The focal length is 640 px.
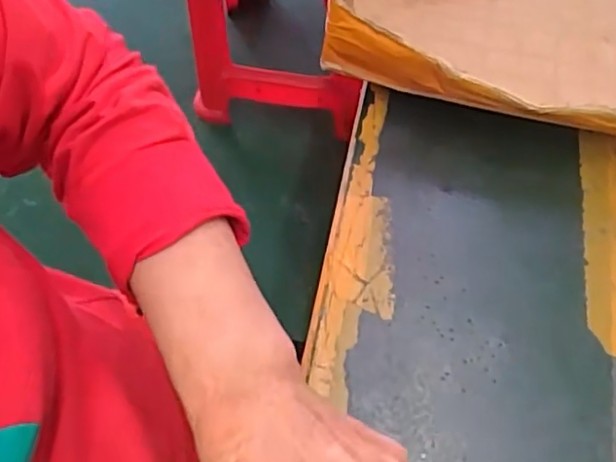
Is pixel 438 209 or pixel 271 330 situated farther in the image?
pixel 438 209

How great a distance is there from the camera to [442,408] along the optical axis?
357mm

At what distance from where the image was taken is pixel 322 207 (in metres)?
1.156

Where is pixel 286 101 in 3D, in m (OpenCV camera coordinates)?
(-0.035, -0.241, 1.176)

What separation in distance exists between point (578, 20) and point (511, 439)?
31.2 cm

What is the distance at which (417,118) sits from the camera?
435mm

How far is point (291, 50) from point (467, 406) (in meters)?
1.050

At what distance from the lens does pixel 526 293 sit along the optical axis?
0.382 m

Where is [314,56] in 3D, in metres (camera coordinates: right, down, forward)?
(0.018, -0.352, 1.268)

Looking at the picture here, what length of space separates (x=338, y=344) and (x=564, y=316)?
13.7cm

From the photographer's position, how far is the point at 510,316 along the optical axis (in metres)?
0.376

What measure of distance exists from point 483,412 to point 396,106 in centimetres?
20.9

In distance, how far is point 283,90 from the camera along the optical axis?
3.812ft

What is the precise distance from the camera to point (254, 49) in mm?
1342

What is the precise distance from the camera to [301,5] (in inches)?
55.47

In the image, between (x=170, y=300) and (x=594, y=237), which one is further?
(x=594, y=237)

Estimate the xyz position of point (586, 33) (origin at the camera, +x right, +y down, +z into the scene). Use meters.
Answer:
(0.213, -0.150, 0.459)

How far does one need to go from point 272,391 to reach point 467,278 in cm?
15.8

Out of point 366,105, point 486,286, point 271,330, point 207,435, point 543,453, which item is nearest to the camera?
point 207,435

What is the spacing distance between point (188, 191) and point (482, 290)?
18.5 cm

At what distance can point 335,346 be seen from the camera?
375 millimetres

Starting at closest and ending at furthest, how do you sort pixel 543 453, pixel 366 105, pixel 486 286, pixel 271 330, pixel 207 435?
pixel 207 435, pixel 271 330, pixel 543 453, pixel 486 286, pixel 366 105

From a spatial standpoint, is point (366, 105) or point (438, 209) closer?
point (438, 209)
